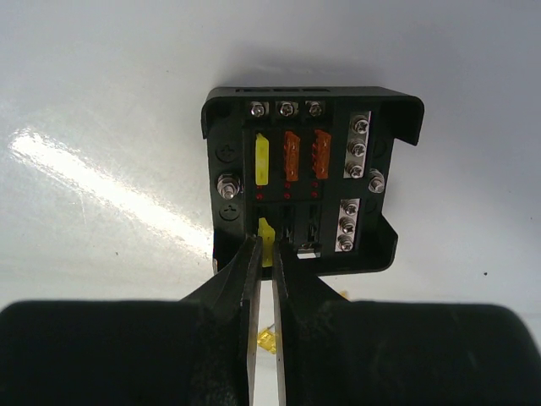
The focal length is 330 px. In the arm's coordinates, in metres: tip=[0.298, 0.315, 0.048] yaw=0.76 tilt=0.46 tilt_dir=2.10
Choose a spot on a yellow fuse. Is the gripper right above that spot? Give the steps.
Yellow fuse: at (262, 143)
Spot straight below the gripper: (259, 243)
Offset right in the image ≈ 0.002 m
Offset up in the image ≈ 0.046 m
Image right, in the arm's axes = (cos(yaw), sin(yaw)) = (cos(0.76), sin(0.76)) = (0.725, 0.689)
Image up, in the arm's axes = (-sin(yaw), cos(yaw)) = (-0.689, 0.725)
Move = offset right · image right + offset up · image up = 0.002 · (0.725, 0.689) + 0.046 · (-0.689, 0.725) = (-0.030, 0.035) m
Target = tip + move = (0.298, 0.315) + (-0.030, 0.035) = (0.268, 0.350) m
Distance to move = √((-0.030)² + 0.035²) = 0.046 m
Lined up (within 0.02 m)? 0.046 ≥ 0.02, so no
